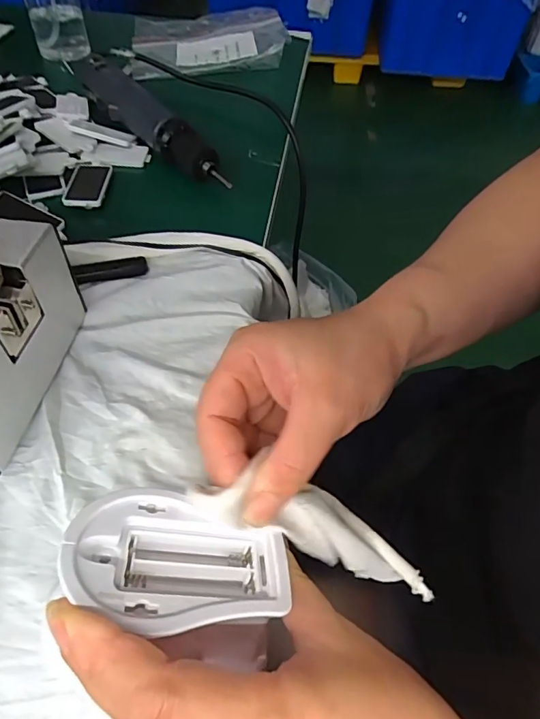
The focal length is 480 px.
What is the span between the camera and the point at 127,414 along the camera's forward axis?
291 mm

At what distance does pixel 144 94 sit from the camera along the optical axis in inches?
18.54

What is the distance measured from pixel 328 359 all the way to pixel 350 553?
93 millimetres

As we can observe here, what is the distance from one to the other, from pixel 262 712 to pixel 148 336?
233 mm

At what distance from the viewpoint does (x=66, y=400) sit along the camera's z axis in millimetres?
297

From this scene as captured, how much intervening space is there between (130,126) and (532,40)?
2174 millimetres

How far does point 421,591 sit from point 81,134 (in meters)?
0.477

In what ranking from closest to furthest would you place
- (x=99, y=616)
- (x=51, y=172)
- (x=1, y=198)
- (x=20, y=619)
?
(x=99, y=616) → (x=20, y=619) → (x=1, y=198) → (x=51, y=172)

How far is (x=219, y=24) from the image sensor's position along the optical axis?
665mm

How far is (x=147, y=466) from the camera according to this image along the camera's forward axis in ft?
0.895

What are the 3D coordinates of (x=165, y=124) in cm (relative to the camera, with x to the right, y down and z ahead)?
(-9.5, -21.4, 43.6)

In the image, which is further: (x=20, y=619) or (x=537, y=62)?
(x=537, y=62)

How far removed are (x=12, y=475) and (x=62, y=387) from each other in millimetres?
61

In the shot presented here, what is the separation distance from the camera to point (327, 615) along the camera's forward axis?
0.652ft

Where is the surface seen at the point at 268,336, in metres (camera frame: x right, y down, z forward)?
(-0.001, -0.011, 0.225)

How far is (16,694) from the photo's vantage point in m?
0.207

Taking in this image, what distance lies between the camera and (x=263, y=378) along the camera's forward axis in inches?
8.77

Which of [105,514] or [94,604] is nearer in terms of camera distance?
[94,604]

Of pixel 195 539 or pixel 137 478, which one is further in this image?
pixel 137 478

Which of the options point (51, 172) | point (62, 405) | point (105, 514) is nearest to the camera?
point (105, 514)

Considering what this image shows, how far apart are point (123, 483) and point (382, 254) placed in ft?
5.326

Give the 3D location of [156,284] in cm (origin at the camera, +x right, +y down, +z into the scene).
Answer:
(-8.3, -5.4, 34.8)

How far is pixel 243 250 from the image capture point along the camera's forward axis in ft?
1.235
